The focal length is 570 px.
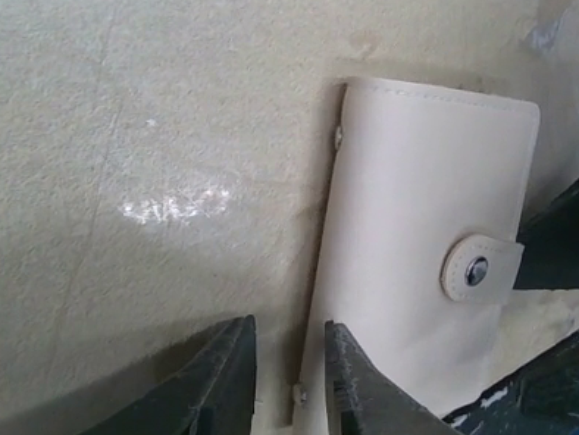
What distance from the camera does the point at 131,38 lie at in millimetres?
117

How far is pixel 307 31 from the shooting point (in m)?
0.141

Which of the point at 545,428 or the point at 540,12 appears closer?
the point at 540,12

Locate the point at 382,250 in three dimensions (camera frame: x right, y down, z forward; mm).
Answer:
(25, 9, 151)

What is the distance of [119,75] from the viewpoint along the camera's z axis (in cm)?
11.7

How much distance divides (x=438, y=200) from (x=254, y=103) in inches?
2.27

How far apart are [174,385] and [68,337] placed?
0.038m

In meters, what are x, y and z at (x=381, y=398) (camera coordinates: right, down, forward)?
(0.015, 0.029, 0.089)

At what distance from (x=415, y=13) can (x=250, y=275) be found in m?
0.086

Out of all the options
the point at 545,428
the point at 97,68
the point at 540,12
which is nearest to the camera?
the point at 97,68

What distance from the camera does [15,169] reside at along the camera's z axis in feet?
0.362

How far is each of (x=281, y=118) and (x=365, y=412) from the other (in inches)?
3.16

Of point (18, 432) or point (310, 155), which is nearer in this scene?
point (18, 432)

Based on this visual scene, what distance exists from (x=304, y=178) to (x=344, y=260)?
0.024 m

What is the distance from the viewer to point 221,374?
104 millimetres

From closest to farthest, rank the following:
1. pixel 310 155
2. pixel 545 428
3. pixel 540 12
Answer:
1. pixel 310 155
2. pixel 540 12
3. pixel 545 428

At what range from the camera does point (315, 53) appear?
0.143 metres

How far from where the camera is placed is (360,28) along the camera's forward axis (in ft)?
0.492

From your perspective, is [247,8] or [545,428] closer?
[247,8]

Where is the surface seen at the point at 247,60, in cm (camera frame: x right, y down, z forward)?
(-0.9, -3.6, 13.3)

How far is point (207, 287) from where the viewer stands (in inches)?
5.57

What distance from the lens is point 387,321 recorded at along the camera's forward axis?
15.8 centimetres

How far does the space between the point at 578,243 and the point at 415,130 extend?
0.093 m
